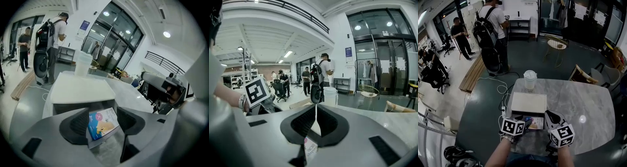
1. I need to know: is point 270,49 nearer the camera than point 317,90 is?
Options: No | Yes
No
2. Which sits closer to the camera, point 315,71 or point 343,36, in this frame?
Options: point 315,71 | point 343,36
point 315,71
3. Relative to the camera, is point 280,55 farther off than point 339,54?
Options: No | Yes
Yes
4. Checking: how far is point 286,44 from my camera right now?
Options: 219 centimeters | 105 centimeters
219 centimeters
